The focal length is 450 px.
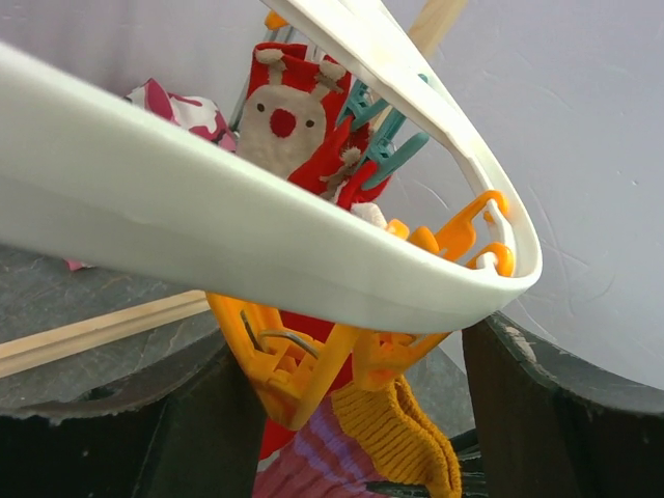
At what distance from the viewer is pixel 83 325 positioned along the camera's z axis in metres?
0.443

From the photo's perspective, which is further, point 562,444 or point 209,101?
point 209,101

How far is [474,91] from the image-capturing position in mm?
581

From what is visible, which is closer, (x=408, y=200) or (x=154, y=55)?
(x=154, y=55)

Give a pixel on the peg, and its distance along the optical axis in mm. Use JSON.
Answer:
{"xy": [275, 363], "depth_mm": 103}

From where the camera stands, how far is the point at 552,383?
0.245 feet

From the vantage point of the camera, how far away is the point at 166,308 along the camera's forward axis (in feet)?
1.649

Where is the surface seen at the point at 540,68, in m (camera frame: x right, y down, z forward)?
(0.255, -0.221, 0.525)

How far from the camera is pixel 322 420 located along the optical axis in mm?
229

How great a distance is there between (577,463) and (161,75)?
0.693 meters

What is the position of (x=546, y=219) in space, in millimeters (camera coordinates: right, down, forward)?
(290, -40, 580)

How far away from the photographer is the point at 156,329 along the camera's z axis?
20.35 inches

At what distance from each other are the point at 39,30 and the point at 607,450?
0.604m

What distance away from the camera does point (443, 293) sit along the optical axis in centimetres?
7.7

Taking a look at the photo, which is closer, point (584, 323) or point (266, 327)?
point (266, 327)

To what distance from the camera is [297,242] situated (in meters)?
0.060

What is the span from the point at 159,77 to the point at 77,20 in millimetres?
138

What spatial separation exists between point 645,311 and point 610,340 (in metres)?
0.065

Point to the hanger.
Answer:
[136,208]
